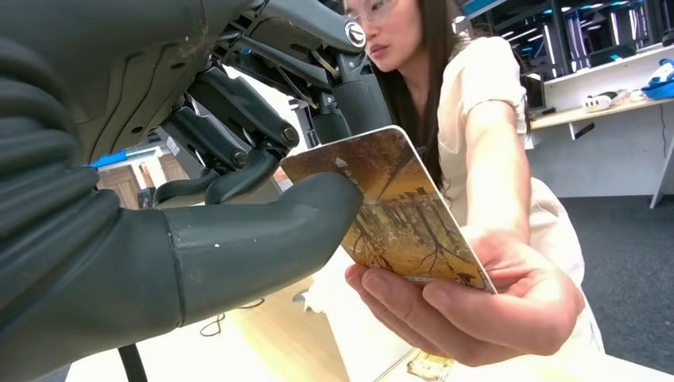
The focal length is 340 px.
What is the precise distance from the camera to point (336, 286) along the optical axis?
0.421 m

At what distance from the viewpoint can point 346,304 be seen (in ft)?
1.403

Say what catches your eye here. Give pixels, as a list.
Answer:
- ID card (398, 210)

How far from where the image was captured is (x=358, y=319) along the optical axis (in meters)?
0.437
